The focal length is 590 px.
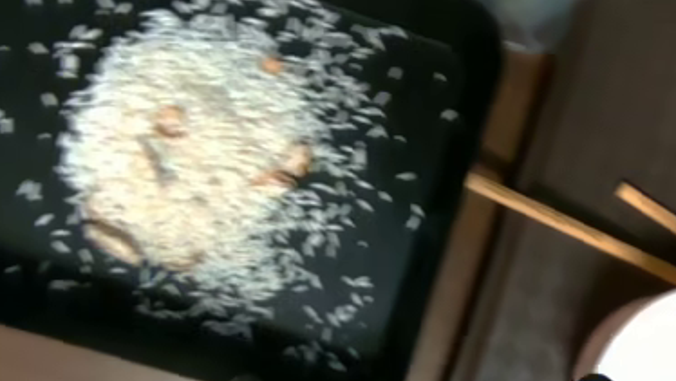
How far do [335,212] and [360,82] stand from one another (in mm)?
64

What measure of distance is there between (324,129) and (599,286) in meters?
0.16

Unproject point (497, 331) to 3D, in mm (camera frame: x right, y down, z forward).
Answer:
(79, 69, 281)

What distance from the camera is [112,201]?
0.935 feet

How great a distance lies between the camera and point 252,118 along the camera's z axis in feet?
0.94

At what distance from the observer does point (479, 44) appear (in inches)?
10.40

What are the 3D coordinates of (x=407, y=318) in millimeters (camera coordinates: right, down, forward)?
(33, 59, 269)

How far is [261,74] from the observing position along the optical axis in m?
0.29

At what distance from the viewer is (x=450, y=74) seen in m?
0.29

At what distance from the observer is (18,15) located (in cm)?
29.0

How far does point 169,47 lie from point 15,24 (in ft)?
0.23

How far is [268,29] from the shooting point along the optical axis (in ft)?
0.95

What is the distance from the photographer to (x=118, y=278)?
0.28m

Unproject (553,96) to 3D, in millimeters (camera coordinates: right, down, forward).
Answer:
(109, -47, 285)

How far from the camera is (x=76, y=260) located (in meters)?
0.28

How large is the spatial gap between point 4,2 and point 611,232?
1.014 ft

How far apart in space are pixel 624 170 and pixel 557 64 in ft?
0.21

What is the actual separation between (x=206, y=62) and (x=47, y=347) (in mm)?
151
